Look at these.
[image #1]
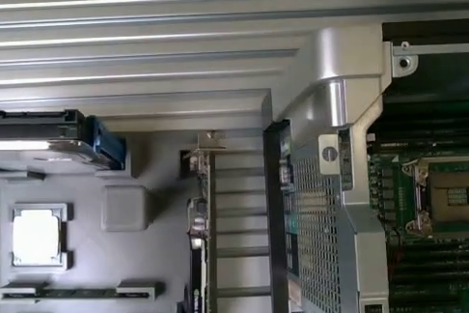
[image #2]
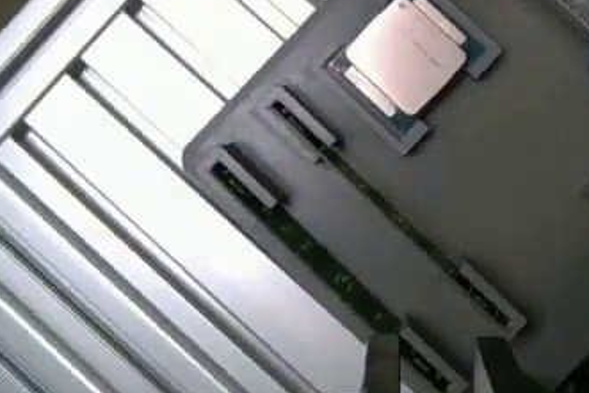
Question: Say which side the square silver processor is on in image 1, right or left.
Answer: left

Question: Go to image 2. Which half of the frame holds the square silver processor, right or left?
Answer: right

